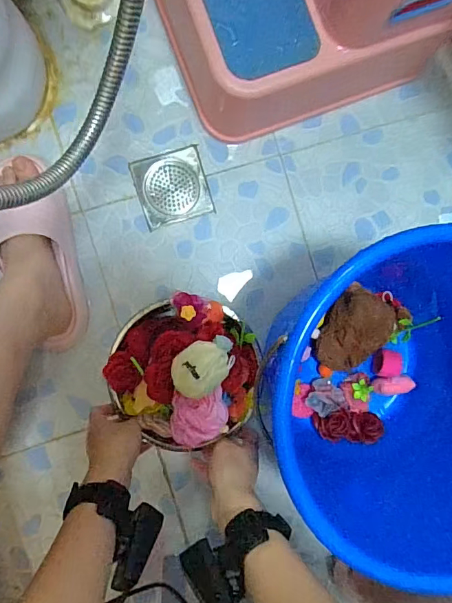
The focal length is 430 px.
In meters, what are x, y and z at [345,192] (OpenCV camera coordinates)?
(0.180, -0.164, 0.645)

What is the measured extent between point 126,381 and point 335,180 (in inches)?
16.36

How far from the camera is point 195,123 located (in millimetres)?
625

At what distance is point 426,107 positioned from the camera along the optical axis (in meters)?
0.651

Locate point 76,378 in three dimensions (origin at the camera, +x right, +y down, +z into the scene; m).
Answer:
(-0.214, 0.111, 0.616)

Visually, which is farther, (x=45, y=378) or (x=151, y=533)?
(x=45, y=378)

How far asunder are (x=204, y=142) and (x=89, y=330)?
31.8 centimetres

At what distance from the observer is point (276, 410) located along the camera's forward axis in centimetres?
35.2

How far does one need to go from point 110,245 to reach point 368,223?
0.386m

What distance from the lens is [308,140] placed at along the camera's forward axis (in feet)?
2.093

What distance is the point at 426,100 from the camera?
64.7 cm

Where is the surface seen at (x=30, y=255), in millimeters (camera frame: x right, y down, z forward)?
(-237, -56, 521)

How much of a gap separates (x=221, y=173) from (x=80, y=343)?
31.9cm

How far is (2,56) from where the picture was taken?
488 mm

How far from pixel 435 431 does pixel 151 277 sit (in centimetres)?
43.8

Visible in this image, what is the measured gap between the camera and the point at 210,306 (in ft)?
1.777

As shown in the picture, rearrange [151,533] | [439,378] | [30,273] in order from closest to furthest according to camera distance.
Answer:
[151,533]
[30,273]
[439,378]

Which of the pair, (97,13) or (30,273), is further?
(97,13)

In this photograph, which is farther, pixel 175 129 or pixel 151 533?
pixel 175 129

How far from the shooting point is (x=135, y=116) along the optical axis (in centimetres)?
62.0

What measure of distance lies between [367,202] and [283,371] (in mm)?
398

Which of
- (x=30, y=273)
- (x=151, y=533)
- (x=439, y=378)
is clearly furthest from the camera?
(x=439, y=378)

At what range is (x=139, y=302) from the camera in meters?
0.625
